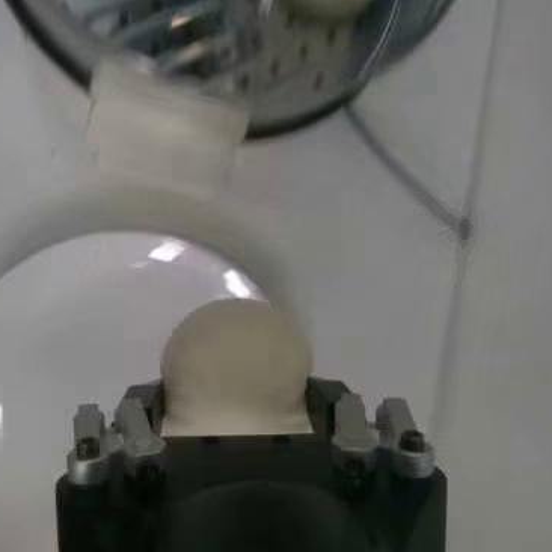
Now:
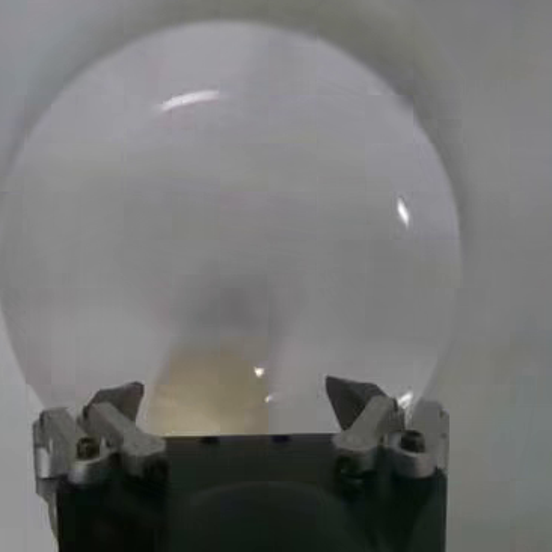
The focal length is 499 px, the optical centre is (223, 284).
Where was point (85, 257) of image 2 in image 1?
[7, 406]
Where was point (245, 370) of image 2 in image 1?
hidden
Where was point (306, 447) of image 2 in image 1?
on the gripper
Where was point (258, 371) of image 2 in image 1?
hidden
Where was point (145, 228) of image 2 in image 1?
[58, 380]
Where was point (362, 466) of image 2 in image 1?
on the gripper
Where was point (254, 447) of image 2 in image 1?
on the gripper
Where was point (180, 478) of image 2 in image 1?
on the gripper
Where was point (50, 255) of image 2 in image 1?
out of view
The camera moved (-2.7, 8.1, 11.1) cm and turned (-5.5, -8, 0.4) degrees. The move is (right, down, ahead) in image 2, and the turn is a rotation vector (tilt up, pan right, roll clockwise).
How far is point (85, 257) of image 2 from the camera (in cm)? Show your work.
Match in image 1: (7, 406)
Lens distortion: small
Corrected for the turn = (7, 406) rotated by (5.5, 8, -0.4) degrees = (89, 353)
Parallax in y = 353 − 257 = 96 px
Pixels from centre = 353 − 284 = 69 px
Depth = (focal length × move down − pixels from centre × move ahead) ÷ parallax = (499 × 8.1 − 69 × 11.1) ÷ 96 = (4041.9 − 765.9) ÷ 96 = 3276 ÷ 96 = 34.1 cm
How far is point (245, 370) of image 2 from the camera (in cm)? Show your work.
Match in image 1: hidden, so can't triangulate
Depth ≈ 36.2 cm
